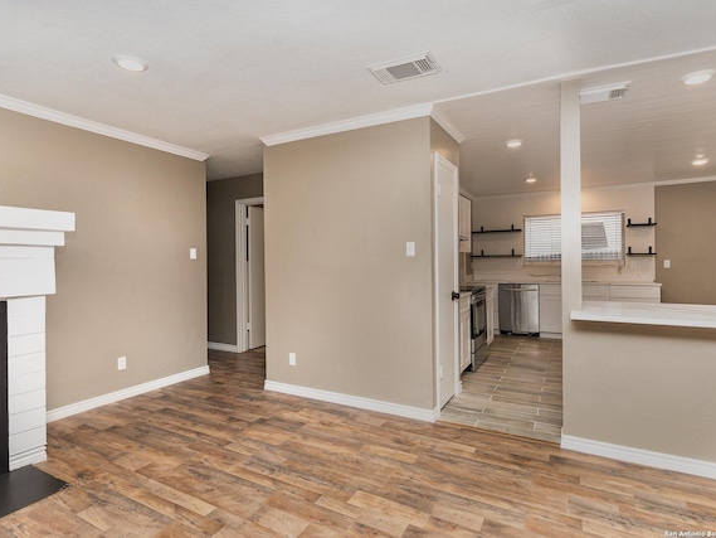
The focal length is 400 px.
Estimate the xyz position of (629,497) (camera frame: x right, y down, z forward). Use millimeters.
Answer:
(1443, 1208, 2057)

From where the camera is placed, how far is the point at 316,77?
2615 mm

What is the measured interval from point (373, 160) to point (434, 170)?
53 cm

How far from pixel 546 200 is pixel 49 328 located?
6849 millimetres

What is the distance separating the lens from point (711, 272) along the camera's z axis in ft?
18.2

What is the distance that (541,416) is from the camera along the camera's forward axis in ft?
10.3

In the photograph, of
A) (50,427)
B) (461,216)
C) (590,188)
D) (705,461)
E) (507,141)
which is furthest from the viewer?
(590,188)

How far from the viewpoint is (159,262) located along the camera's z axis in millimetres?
4077

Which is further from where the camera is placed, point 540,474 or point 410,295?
point 410,295

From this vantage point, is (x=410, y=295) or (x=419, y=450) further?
(x=410, y=295)

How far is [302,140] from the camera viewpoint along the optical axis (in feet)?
12.1

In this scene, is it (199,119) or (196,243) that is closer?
(199,119)

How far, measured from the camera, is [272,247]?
3.91 m

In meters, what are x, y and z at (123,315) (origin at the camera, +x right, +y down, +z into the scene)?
(-2.18, 0.44, 3.78)

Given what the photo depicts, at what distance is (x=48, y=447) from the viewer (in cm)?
276

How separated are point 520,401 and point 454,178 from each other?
209 cm

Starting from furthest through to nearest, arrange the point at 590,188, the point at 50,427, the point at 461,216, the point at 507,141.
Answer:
the point at 590,188 → the point at 461,216 → the point at 507,141 → the point at 50,427

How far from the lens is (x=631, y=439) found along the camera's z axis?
2.44 metres

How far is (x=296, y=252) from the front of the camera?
12.4ft

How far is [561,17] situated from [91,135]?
3.69 m

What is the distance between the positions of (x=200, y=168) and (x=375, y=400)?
3179mm

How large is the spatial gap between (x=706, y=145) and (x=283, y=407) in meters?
4.99

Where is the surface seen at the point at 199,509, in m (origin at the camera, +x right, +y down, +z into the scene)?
(-0.81, 1.23, 2.05)
